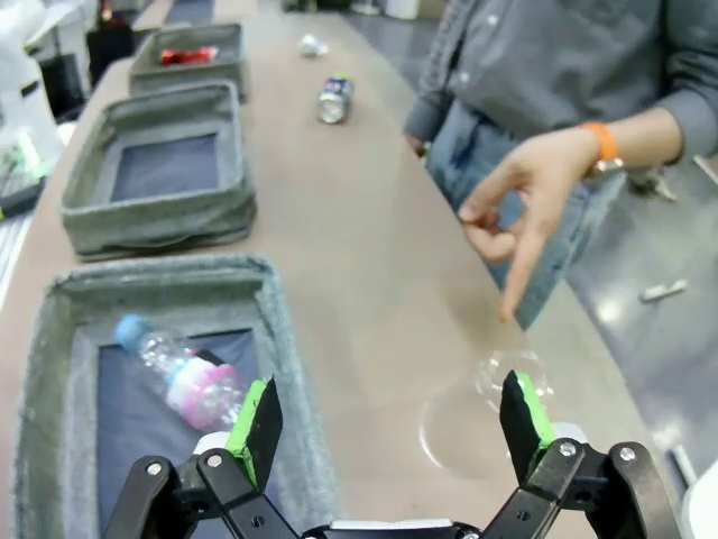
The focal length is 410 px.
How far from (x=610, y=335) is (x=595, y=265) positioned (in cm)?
42.6

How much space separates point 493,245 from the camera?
341mm

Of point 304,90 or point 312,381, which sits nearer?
point 312,381

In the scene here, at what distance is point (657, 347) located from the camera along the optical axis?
1.499 meters

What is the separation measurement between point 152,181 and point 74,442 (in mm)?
372

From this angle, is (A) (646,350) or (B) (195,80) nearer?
(B) (195,80)

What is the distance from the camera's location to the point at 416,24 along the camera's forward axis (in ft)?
15.485

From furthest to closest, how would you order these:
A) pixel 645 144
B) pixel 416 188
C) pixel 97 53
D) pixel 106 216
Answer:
pixel 97 53 > pixel 416 188 > pixel 106 216 > pixel 645 144

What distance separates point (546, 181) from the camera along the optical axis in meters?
0.305

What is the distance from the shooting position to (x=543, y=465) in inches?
3.37

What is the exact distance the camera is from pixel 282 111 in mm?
688

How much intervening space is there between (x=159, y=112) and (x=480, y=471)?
2.146 feet

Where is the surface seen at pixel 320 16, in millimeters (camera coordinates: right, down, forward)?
(-419, -2985, 4019)

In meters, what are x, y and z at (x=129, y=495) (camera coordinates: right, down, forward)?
(-0.053, 0.050, 0.077)

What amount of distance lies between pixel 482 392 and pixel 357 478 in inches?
5.79

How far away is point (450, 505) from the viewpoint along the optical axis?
30.1 centimetres

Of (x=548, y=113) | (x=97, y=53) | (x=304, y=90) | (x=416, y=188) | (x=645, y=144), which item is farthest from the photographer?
(x=97, y=53)

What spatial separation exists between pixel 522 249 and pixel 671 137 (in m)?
0.218

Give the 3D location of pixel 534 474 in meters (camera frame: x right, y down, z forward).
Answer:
(0.042, 0.046, 0.084)

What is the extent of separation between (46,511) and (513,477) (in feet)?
1.274

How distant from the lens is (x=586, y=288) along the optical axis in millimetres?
1674

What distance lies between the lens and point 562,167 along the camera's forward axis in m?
0.303

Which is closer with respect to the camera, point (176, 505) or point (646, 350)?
point (176, 505)
